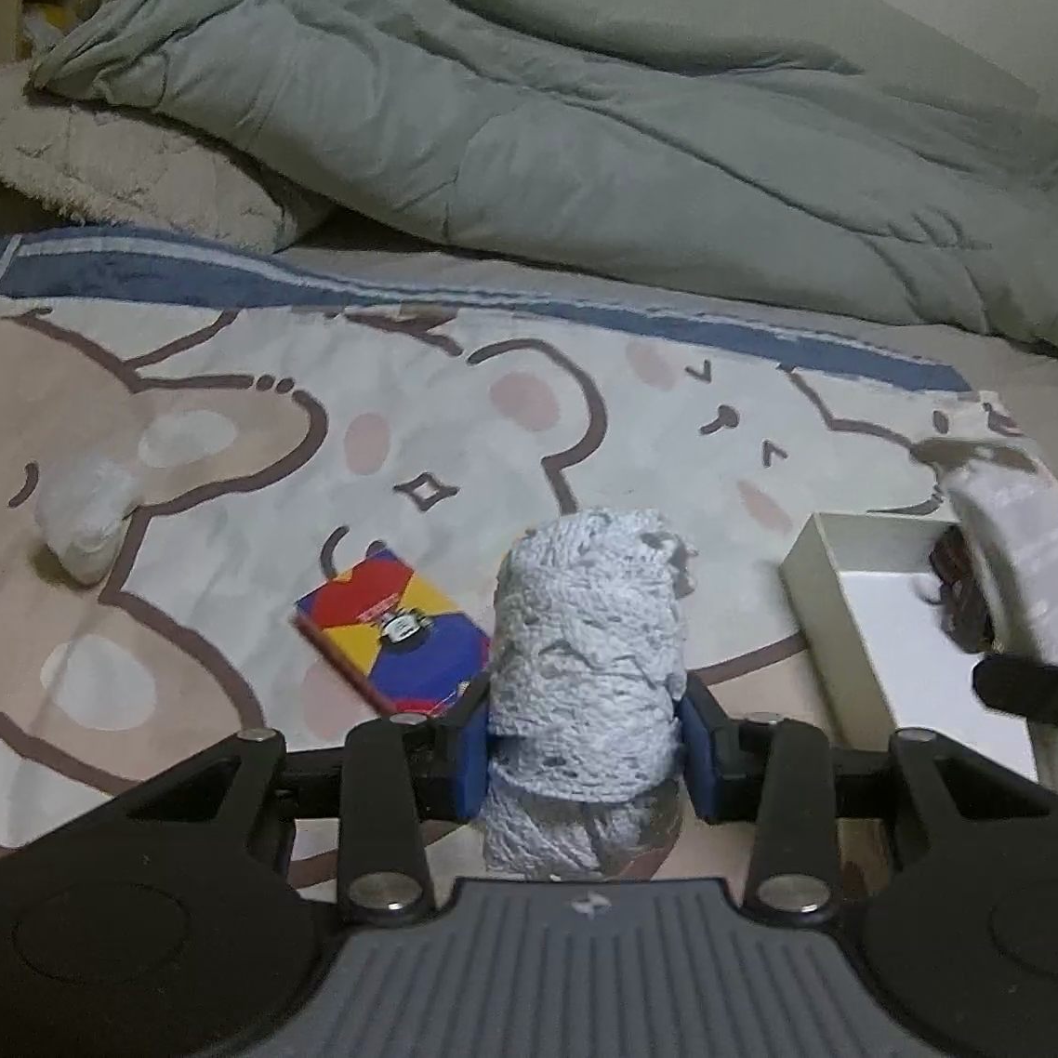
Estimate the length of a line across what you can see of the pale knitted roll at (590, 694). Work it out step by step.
Real span ≈ 3.7 cm
Endpoints: (489, 690), (681, 698)
Span in pixels = √((681 − 489)² + (698 − 690)²) = 192 px
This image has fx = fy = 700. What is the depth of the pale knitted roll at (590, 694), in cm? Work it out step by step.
Depth = focal length × real span ÷ span in pixels = 700 × 3.7 ÷ 192 = 13.5 cm
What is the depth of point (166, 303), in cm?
42.2
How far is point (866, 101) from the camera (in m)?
0.856
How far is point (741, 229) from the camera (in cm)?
65.5
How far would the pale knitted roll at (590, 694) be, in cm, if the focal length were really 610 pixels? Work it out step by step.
Depth = focal length × real span ÷ span in pixels = 610 × 3.7 ÷ 192 = 11.8 cm
